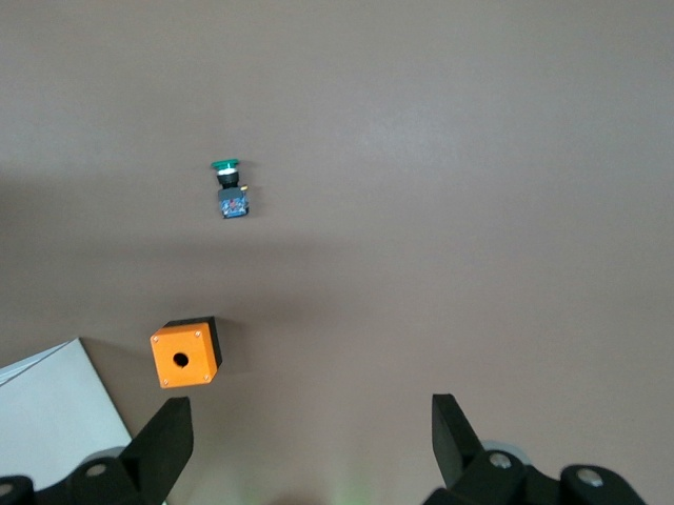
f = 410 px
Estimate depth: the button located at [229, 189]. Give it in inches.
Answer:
Around 22.1 in.
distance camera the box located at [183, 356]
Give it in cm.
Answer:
Around 57.4 cm.
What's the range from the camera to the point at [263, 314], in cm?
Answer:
Around 61.6 cm.
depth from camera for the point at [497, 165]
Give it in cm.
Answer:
Around 57.5 cm.
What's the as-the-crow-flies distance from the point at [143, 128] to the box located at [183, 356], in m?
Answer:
Around 0.324 m.
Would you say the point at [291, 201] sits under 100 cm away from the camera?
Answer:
Yes.
